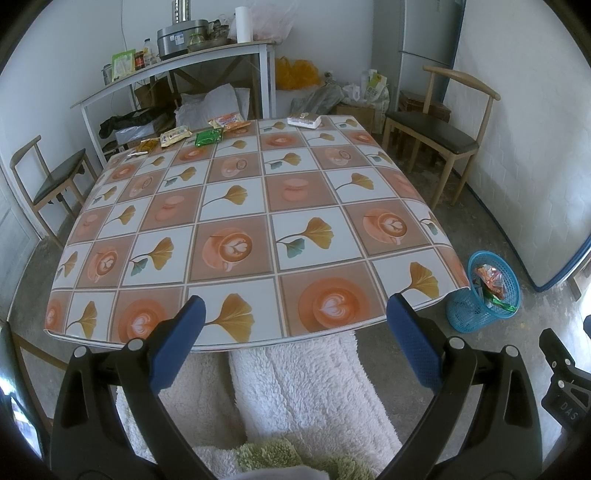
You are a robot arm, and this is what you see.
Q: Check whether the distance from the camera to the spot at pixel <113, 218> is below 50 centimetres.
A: yes
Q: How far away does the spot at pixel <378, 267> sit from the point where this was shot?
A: approx. 24 centimetres
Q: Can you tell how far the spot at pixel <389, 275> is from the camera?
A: approx. 23 centimetres
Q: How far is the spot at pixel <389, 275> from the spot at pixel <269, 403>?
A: approx. 18 centimetres
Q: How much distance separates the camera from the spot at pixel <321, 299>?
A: approx. 21 centimetres
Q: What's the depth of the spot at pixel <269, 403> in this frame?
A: approx. 17 centimetres
